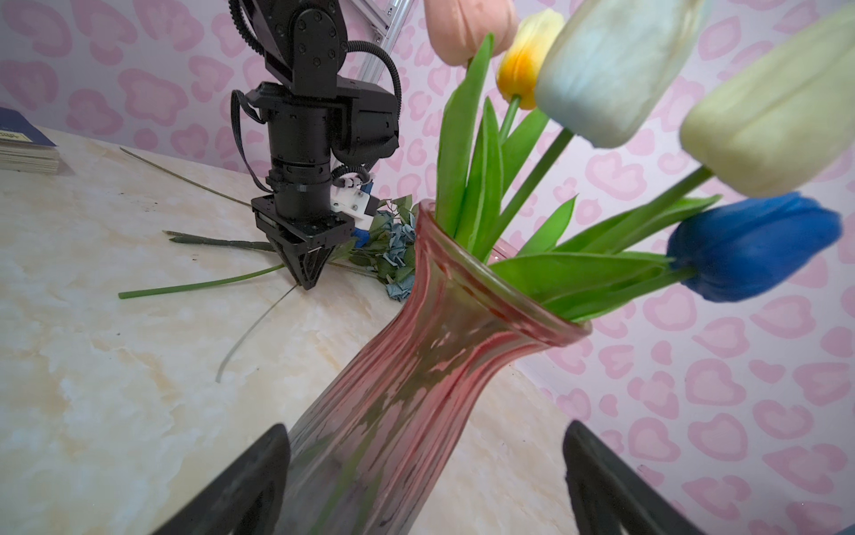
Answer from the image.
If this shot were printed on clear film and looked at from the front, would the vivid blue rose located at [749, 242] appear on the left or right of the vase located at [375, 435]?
right
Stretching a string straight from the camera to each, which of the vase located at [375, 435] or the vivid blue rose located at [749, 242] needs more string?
the vase
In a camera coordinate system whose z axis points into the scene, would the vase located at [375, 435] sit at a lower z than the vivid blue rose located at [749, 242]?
no
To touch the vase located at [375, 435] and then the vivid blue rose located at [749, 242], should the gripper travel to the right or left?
right
